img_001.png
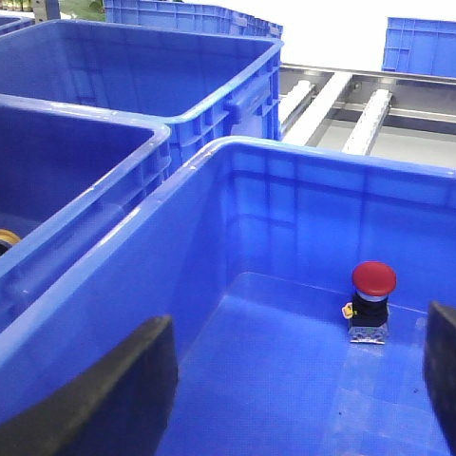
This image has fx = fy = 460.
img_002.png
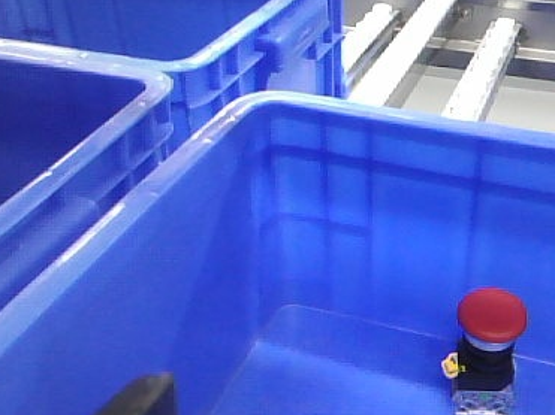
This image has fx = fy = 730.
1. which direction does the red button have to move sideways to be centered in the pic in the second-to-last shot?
Left.
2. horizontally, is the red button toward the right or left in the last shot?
Right.
